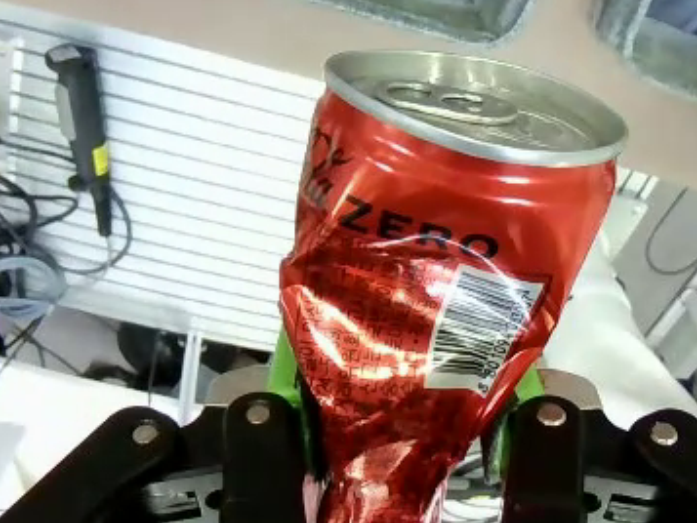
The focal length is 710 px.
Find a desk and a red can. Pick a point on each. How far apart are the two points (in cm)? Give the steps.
Desk: pixel (125, 8), depth ≈ 56.5 cm
Red can: pixel (436, 301), depth ≈ 10.6 cm
Gap across the image ≈ 24.6 cm
Depth gap = 56.5 − 10.6 = 45.9 cm
Straight-line distance = √(gap across the image² + depth gap²) = √(24.6² + 45.9²) = 52.1 cm
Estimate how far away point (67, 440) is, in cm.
87.2
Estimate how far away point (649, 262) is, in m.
2.08
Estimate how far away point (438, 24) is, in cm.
54.4
